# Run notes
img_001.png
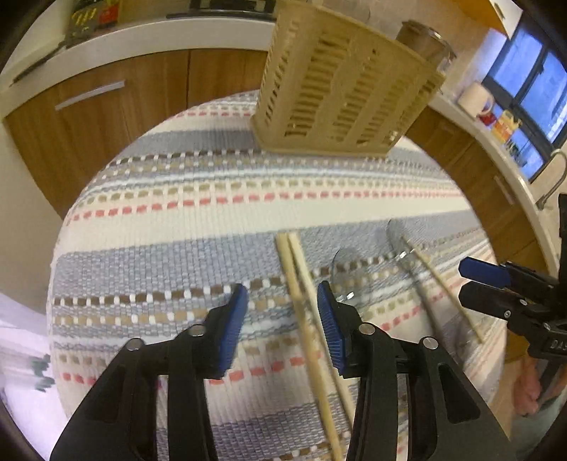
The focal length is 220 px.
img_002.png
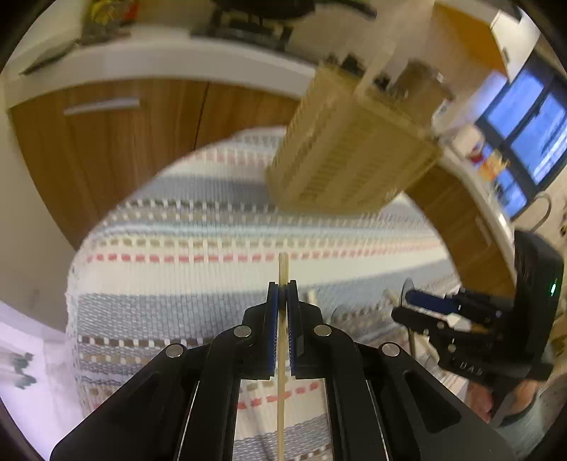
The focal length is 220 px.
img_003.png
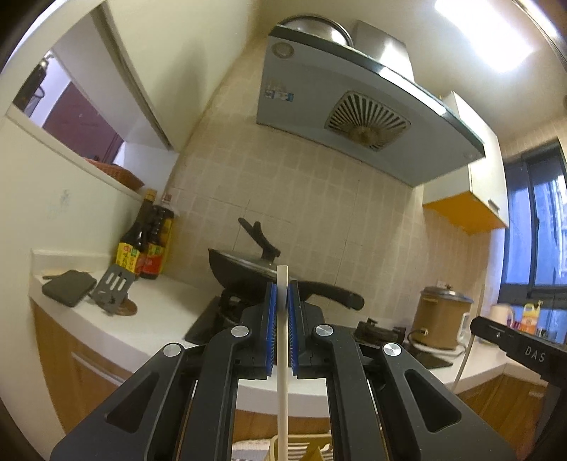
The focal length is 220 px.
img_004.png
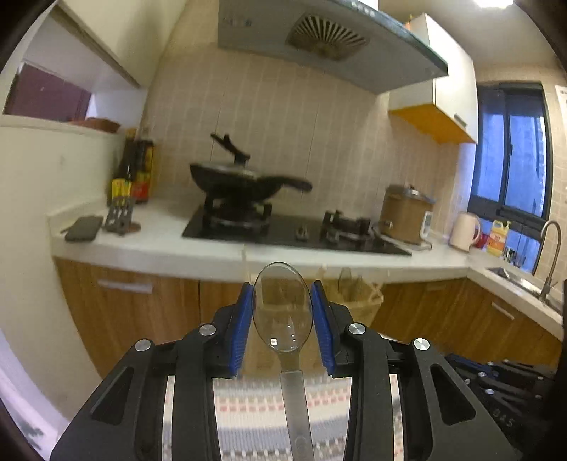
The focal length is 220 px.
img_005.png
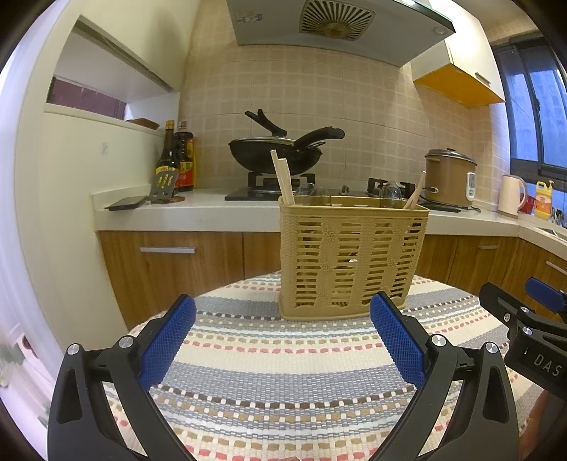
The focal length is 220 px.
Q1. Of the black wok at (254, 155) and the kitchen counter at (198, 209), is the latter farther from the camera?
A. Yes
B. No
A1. B

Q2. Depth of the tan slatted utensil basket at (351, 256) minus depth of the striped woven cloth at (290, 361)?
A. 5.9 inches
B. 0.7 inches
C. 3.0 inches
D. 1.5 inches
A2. D

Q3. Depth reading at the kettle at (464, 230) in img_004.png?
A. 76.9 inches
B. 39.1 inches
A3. B

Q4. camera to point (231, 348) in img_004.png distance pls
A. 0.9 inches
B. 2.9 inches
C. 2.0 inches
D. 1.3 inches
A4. B

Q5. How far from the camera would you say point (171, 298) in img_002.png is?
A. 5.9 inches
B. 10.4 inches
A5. A

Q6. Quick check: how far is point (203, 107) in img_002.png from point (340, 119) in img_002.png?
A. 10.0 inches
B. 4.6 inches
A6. A

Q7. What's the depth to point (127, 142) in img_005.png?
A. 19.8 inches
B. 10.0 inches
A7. A

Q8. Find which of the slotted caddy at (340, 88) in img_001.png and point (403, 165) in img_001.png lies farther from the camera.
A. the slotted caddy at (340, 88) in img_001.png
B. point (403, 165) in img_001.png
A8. B

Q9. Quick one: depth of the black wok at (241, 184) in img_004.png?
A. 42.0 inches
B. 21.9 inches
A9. B

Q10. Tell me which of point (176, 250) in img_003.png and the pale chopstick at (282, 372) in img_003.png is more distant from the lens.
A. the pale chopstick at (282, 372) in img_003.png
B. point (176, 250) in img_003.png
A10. B

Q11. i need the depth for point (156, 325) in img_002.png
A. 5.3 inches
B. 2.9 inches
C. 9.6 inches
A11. A

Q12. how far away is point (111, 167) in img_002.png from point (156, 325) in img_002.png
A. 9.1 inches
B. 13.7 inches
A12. B

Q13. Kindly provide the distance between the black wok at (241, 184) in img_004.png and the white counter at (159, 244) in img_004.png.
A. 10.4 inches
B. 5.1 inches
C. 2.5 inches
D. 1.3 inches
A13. A

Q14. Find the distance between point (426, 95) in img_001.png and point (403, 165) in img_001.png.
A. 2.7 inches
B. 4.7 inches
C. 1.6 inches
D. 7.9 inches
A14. B

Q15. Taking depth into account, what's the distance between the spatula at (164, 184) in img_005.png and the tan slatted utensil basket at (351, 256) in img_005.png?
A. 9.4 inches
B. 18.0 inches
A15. B

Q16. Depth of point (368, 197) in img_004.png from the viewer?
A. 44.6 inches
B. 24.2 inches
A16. A

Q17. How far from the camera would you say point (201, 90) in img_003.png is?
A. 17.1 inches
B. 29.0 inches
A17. B

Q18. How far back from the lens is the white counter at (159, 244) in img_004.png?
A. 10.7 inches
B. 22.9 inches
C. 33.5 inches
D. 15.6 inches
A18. D

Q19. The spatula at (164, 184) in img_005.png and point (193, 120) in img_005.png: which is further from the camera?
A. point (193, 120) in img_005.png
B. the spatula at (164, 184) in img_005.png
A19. A

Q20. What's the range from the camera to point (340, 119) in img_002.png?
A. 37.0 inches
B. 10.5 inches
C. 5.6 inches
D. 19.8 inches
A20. C

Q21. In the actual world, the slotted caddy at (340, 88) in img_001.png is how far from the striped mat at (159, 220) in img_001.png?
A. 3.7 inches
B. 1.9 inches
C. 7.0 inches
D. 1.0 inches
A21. C

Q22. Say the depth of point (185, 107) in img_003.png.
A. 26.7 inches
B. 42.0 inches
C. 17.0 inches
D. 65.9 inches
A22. A

